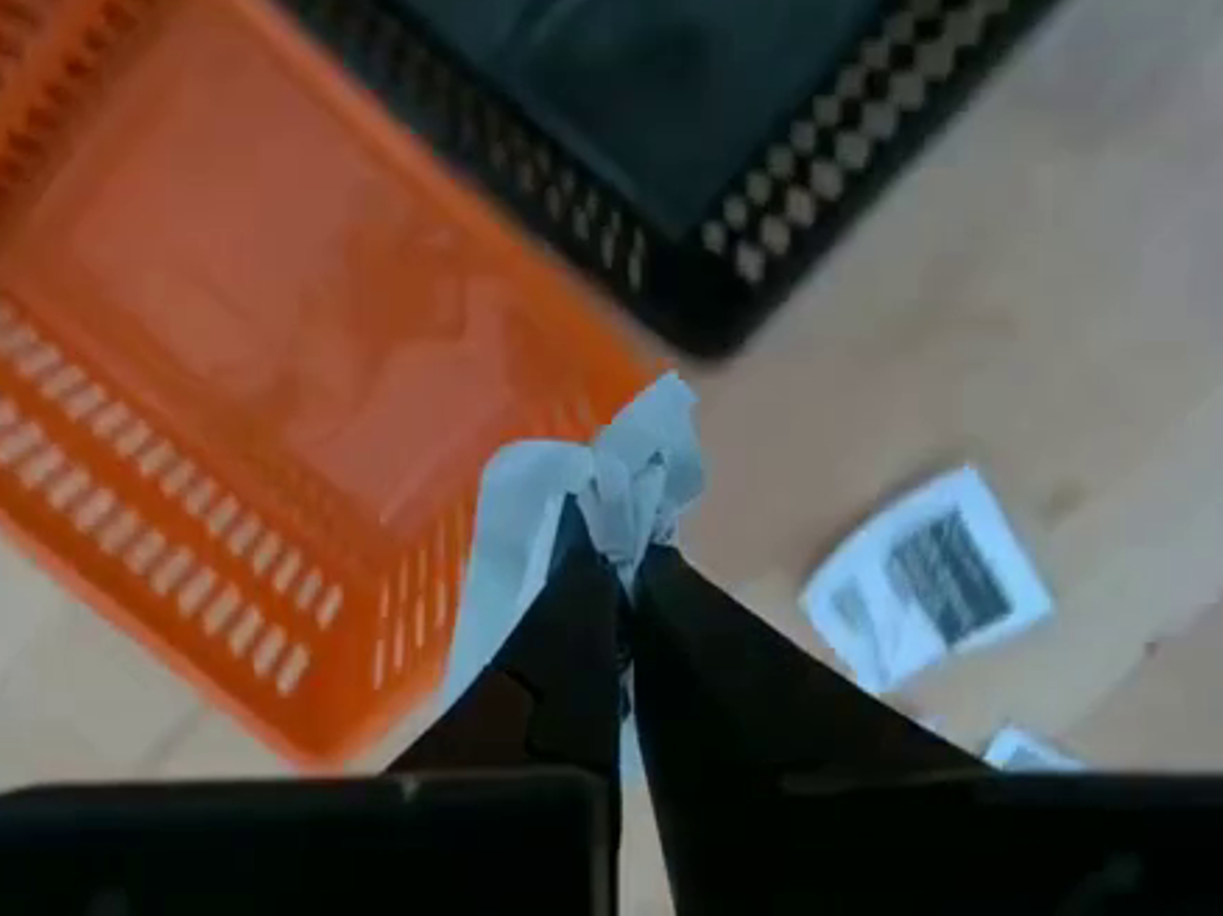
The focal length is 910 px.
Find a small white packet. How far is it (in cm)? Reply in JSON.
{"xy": [922, 593], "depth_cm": 23.5}
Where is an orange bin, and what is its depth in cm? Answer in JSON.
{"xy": [127, 275], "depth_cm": 21.8}
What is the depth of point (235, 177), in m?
0.210
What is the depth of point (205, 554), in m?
0.210
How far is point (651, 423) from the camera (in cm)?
10.6
